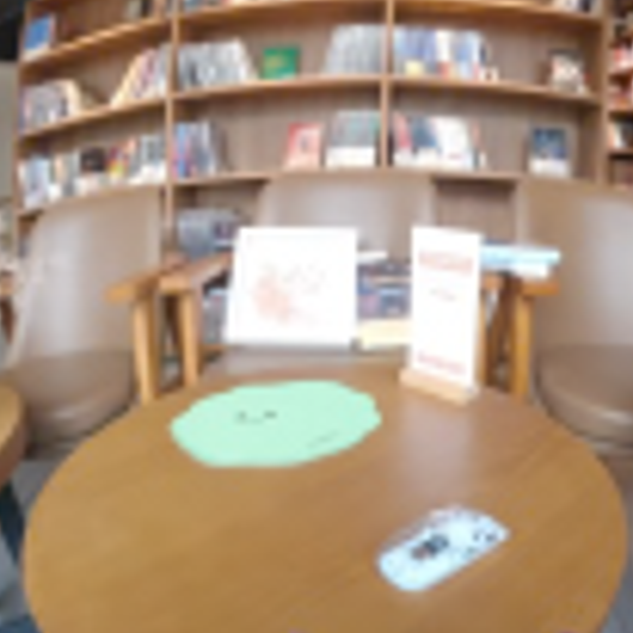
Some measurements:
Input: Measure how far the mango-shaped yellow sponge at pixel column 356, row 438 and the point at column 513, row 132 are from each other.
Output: This photo doesn't show any mango-shaped yellow sponge.
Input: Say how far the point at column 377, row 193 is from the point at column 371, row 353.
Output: roughly 0.4 m
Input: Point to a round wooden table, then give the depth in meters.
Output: column 181, row 586, 0.4 m
